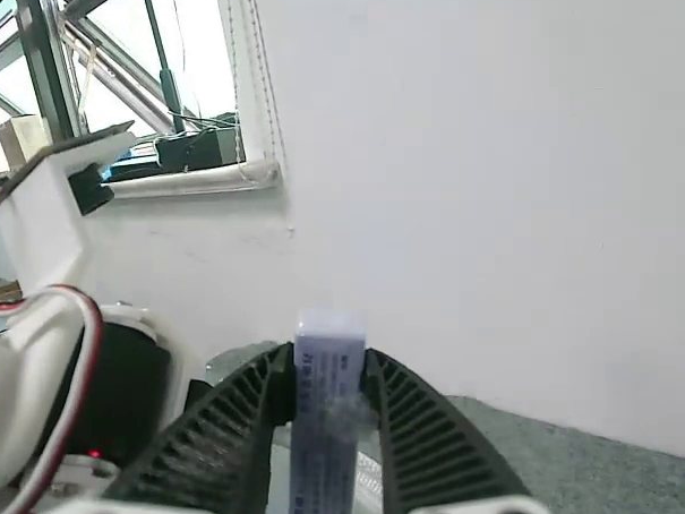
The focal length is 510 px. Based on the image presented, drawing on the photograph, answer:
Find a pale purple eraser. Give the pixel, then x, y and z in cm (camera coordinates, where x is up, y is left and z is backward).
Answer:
(325, 437), at (-4.6, 0.4, -12.9)

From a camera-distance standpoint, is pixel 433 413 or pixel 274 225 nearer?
pixel 433 413

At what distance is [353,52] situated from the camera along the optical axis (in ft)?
1.731

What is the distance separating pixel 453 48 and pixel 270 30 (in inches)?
9.40

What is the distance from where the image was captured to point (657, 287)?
1.307 ft

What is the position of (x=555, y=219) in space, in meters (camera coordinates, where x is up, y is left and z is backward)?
(0.033, -0.185, -0.439)

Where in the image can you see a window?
[125,85]

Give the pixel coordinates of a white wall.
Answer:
(497, 153)

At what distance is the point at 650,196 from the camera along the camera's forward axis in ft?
1.262

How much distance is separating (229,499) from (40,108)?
1.293 metres

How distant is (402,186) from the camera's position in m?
0.537

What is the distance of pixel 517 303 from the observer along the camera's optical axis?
0.487 m

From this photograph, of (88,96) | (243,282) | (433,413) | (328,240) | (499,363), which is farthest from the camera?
(88,96)

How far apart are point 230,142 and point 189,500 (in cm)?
66.4

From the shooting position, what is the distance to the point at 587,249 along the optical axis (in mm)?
428

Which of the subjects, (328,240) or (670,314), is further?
(328,240)

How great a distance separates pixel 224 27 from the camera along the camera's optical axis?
0.631 metres

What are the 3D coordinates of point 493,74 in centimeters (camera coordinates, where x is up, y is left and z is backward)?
(15.9, -13.1, -44.0)

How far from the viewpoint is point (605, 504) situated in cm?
37.8

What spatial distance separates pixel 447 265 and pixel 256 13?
1.198 feet
